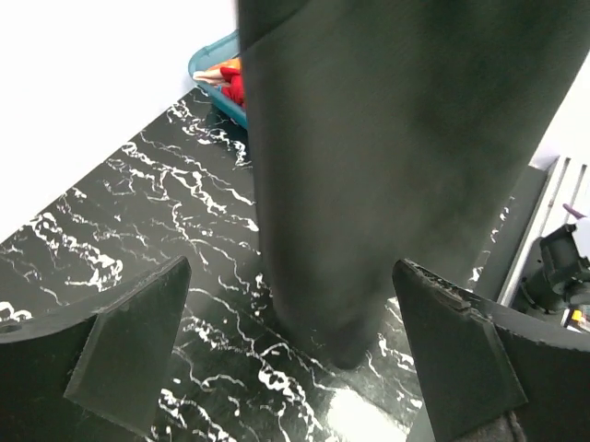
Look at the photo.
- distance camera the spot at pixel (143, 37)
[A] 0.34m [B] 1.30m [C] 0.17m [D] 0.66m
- [D]
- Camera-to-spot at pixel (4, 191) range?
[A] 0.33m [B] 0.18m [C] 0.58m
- [C]
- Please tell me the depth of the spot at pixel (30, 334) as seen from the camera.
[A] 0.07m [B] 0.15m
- [A]
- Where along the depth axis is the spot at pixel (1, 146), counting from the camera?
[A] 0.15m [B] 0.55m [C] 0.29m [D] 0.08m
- [B]
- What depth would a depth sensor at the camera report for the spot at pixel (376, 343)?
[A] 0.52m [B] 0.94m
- [A]
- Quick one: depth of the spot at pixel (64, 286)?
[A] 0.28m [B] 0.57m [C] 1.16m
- [B]
